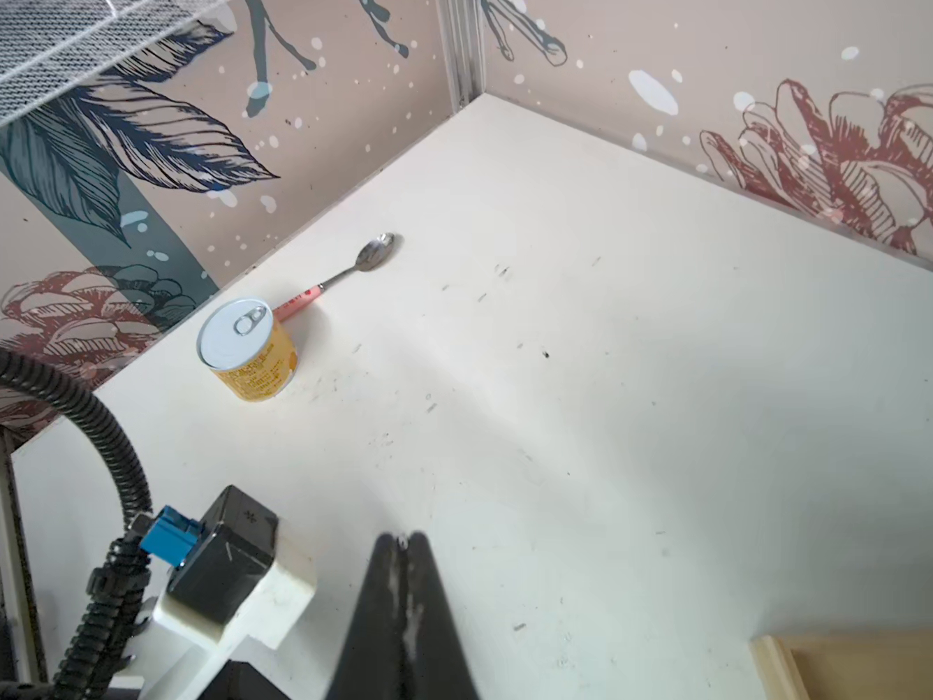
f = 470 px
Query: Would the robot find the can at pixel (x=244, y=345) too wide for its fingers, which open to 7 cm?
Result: yes
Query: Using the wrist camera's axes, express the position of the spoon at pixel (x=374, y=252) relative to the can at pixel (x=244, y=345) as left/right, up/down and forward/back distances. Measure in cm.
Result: 11.1 right, 8.5 up, 10.4 forward
